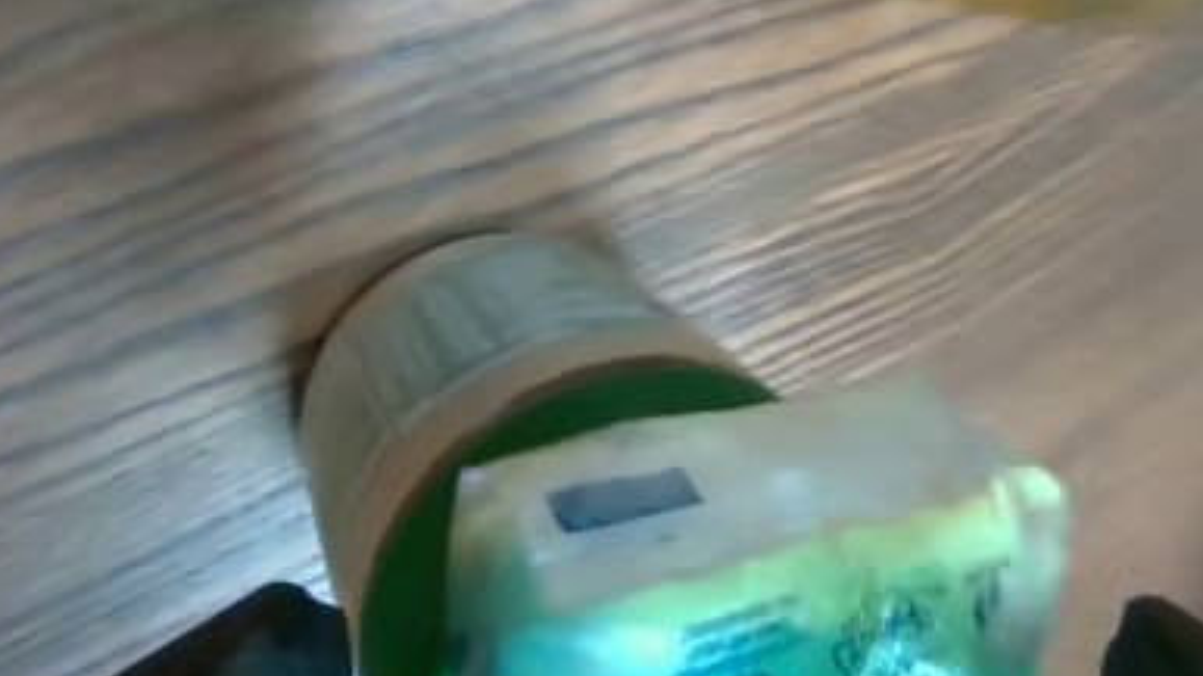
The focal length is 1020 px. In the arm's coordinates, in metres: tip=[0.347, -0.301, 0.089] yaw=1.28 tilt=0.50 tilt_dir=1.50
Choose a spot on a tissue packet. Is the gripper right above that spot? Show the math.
Tissue packet: pixel (758, 624)
Spot straight below the gripper: (703, 640)
Gap right in the picture ≈ -0.003 m
Gap up in the picture ≈ 0.015 m
Picture right, in the arm's axes = (cos(yaw), sin(yaw)) = (cos(1.28), sin(1.28)) = (0.287, 0.958)
Picture up, in the arm's axes = (-sin(yaw), cos(yaw)) = (-0.958, 0.287)
Move = gap right · picture right + gap up · picture up = -0.003 · (0.287, 0.958) + 0.015 · (-0.958, 0.287) = (-0.015, 0.001) m
Goal = tip + move = (0.347, -0.301) + (-0.015, 0.001) = (0.332, -0.300) m
Length of the move = √((-0.015)² + 0.001²) = 0.015 m
Lined up (within 0.02 m)? 0.015 < 0.02, so yes
